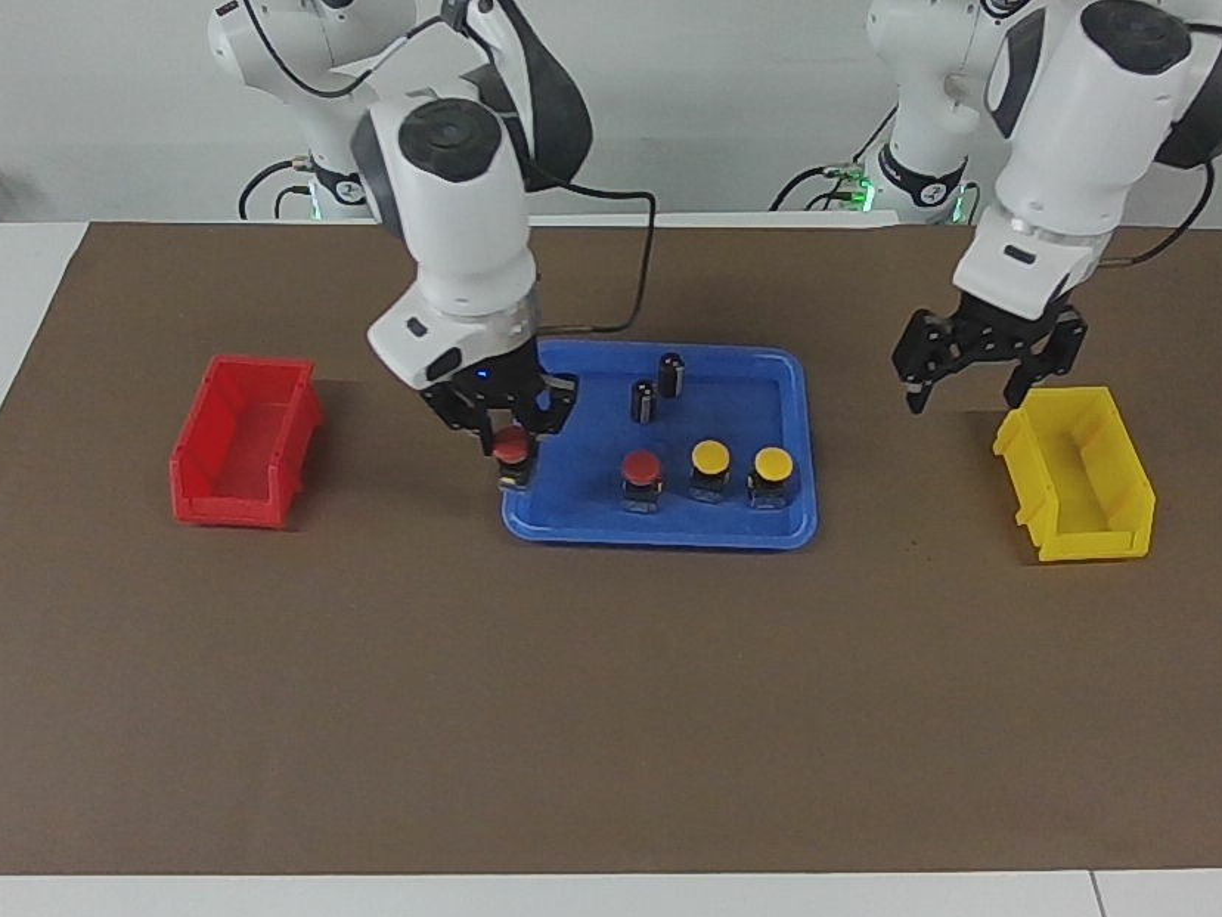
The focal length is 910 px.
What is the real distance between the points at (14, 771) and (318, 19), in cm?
85.3
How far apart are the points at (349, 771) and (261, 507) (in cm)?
28.5
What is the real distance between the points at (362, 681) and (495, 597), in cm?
14.9
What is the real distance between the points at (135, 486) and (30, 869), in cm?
37.8
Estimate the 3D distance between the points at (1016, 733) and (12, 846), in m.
0.908
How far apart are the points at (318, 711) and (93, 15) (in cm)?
141.2
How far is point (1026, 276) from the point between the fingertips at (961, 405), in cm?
20.6
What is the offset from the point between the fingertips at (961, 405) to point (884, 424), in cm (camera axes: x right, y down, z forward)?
0.3, 2.4, 26.0
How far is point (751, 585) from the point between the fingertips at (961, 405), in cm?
28.8
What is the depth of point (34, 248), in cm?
119.8
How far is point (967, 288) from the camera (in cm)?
63.7
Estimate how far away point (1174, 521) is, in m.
0.993
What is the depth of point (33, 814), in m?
0.803
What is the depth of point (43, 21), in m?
1.619
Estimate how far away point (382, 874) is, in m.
0.778
